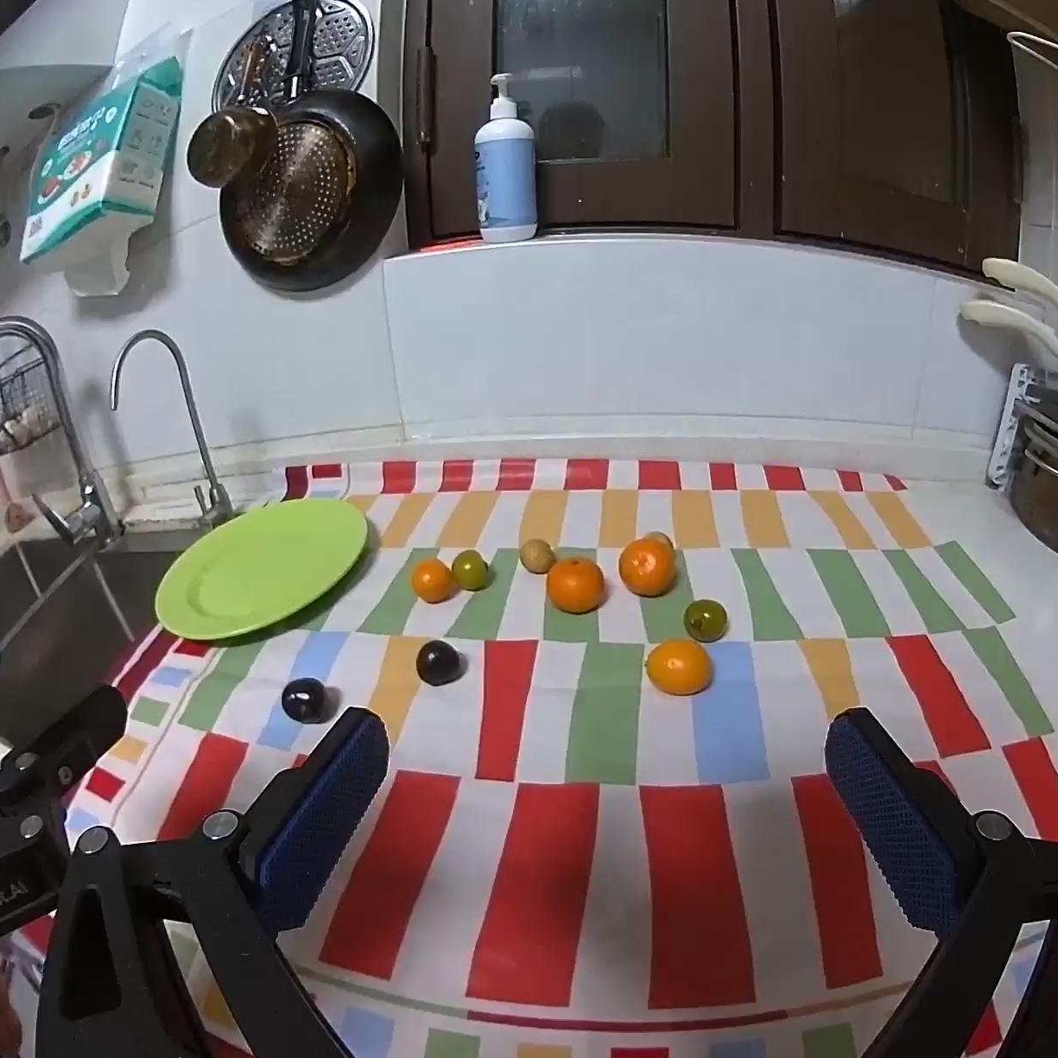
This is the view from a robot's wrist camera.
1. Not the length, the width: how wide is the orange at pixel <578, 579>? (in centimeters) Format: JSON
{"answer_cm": 4.1}
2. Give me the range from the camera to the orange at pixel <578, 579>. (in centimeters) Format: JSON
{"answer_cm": 36.1}
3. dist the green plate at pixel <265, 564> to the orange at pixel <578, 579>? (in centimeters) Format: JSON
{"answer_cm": 30.1}
